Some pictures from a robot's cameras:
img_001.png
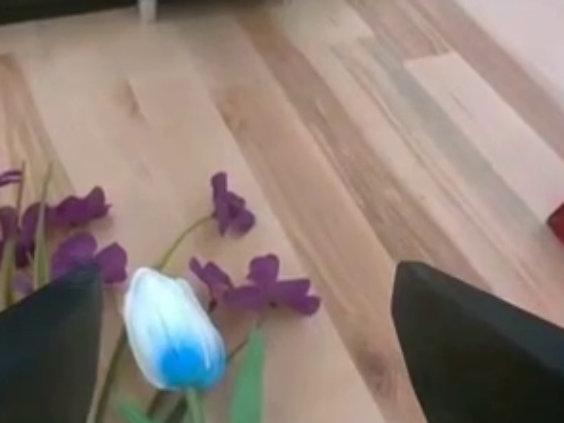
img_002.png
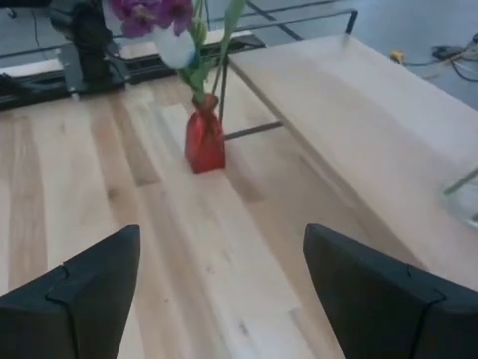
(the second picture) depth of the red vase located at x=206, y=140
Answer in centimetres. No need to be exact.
46
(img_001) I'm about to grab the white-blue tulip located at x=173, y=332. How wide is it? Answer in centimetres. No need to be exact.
3
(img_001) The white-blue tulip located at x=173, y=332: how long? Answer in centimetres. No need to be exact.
5
